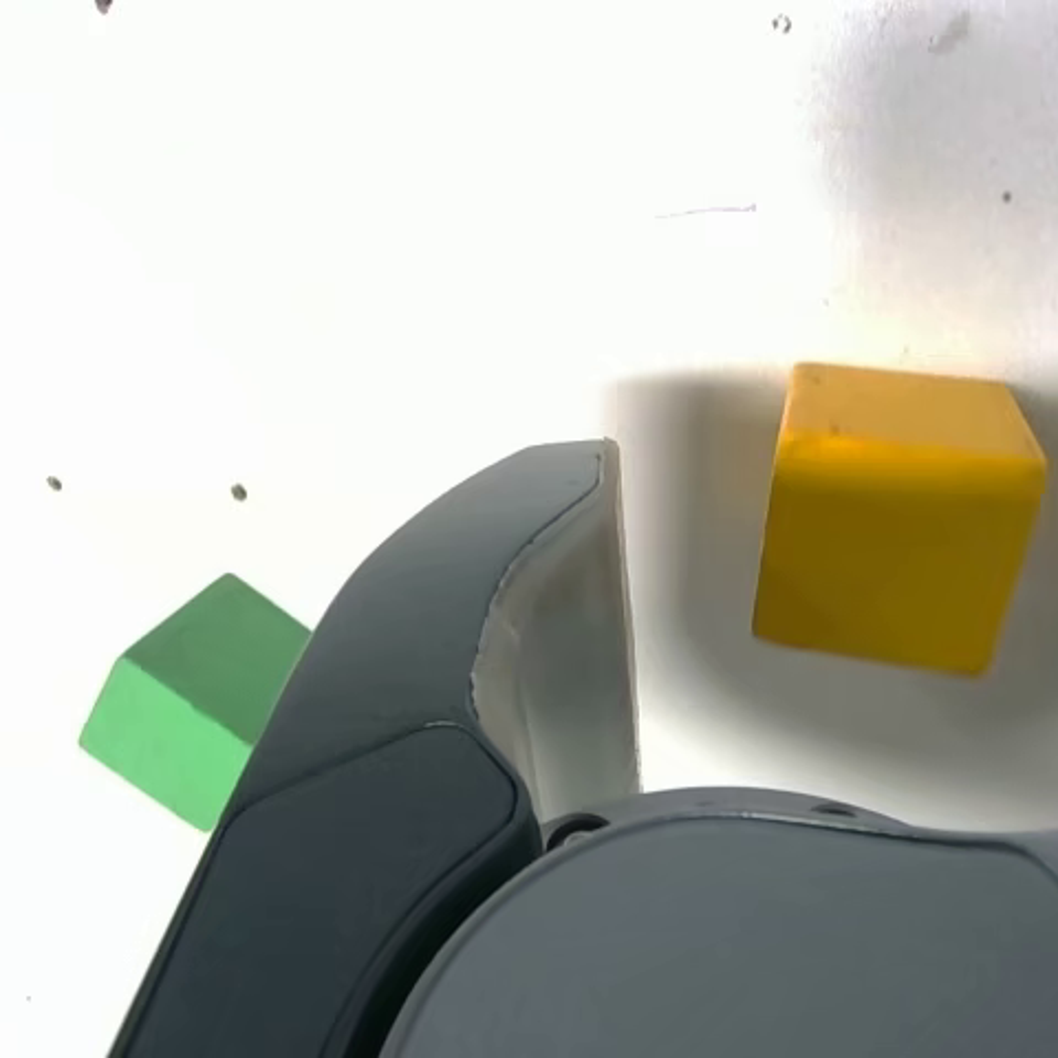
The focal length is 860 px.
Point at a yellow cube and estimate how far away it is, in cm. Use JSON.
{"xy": [898, 519], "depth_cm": 13.6}
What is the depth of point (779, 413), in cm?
17.4
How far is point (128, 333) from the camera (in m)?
0.203
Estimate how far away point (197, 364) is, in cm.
20.3
